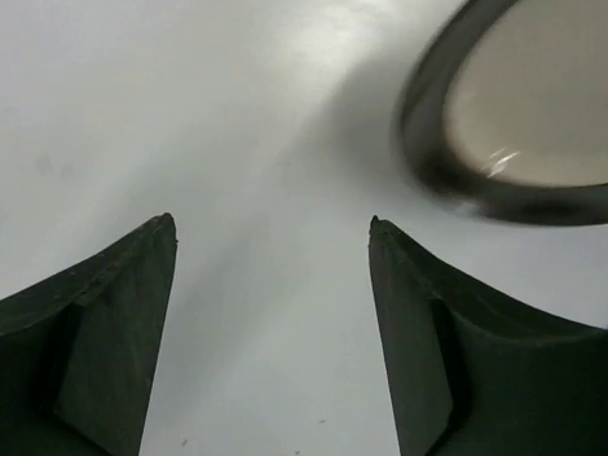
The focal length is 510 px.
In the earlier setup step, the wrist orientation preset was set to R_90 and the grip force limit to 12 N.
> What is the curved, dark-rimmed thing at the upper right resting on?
A shiny white surface
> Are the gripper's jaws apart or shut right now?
Open
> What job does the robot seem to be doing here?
Not clear from this view
> what's the side-to-side gap from the fingers to the spot near <581, 88>
(in inches) Roughly is fine.
6 in to the right
> How far forward, along the gripper's axis, is the spot near <581, 88> from the tips of the jaws in inches? Roughly is fine.
4 in
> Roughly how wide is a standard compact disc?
A standard compact disc is about 12 centimetres across.
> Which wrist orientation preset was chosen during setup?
R_90
